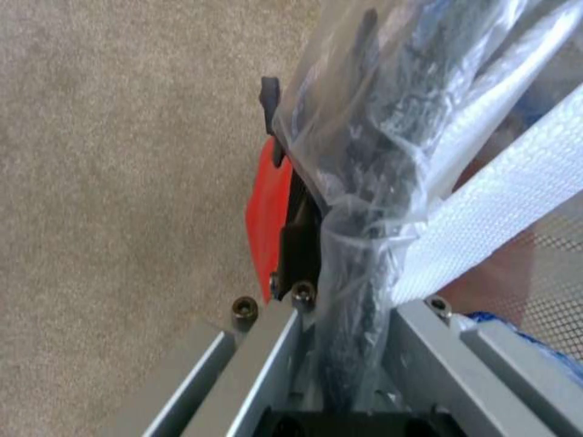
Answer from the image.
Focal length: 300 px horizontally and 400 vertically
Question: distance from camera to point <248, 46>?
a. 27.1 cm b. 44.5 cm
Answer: b. 44.5 cm

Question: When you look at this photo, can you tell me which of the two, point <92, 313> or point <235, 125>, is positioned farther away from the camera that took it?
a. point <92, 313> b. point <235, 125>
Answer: b. point <235, 125>

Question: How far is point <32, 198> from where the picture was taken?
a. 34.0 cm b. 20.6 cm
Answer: a. 34.0 cm

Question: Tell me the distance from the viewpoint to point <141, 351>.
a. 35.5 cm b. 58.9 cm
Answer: a. 35.5 cm

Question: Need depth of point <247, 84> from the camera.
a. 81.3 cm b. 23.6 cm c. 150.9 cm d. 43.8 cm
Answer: d. 43.8 cm

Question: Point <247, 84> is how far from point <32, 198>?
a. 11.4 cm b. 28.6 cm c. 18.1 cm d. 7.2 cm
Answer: b. 28.6 cm

